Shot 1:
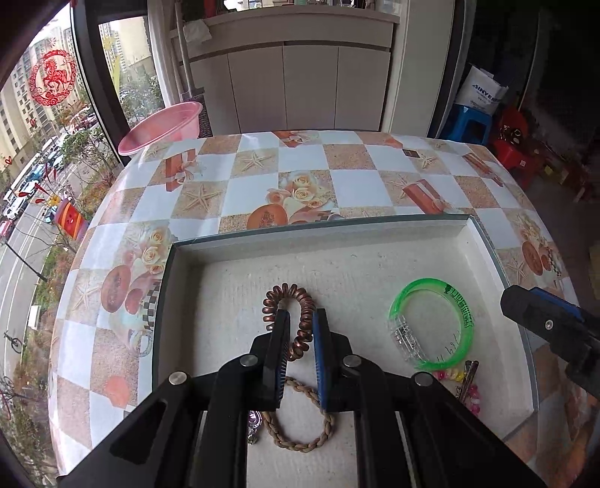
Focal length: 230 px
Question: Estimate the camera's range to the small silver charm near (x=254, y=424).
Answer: 126 mm.

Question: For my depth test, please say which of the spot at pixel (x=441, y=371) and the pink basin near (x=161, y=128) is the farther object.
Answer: The pink basin near (x=161, y=128).

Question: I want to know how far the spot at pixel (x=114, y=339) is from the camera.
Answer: 151 mm.

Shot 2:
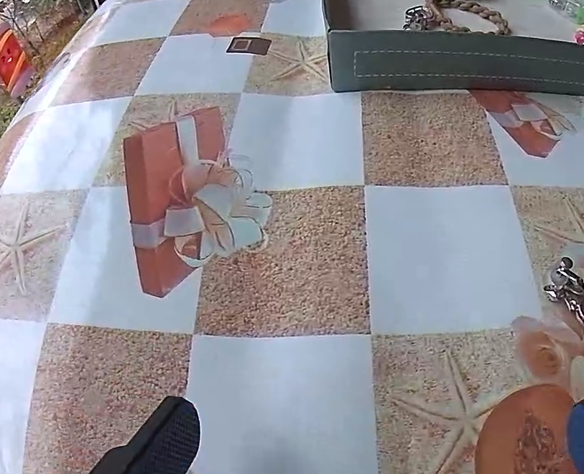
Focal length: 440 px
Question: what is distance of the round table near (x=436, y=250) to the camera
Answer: 161 mm.

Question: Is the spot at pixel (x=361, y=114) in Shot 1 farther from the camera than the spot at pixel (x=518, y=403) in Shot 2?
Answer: Yes.

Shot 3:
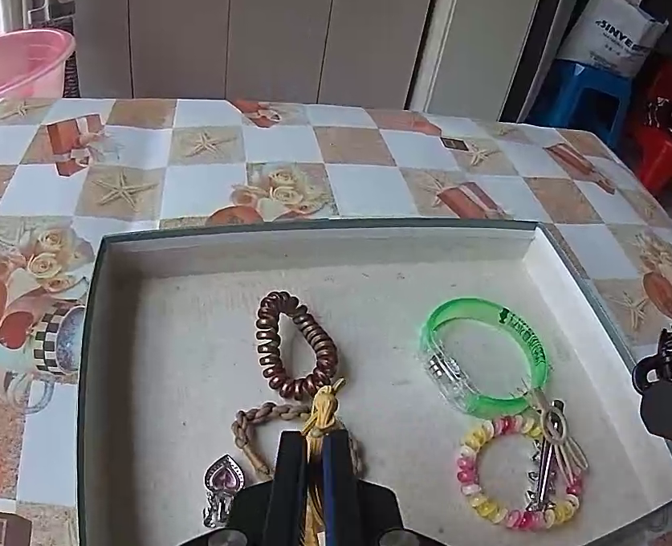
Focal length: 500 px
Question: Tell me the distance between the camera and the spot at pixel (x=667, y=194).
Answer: 1774 mm.

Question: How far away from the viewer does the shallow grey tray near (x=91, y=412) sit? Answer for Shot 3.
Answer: 190 mm.

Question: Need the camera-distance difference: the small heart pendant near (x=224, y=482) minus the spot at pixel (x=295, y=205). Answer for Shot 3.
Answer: -160 mm.

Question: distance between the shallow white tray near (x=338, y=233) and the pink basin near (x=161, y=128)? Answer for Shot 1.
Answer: 1086 mm.

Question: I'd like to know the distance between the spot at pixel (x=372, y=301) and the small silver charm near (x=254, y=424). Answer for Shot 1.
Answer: 131 mm.

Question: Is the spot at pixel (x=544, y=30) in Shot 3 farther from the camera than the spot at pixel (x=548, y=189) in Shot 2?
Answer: Yes.

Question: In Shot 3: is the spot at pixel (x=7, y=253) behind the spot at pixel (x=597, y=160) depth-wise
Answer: No.

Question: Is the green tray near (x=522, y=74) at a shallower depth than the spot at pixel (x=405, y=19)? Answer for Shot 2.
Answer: Yes.

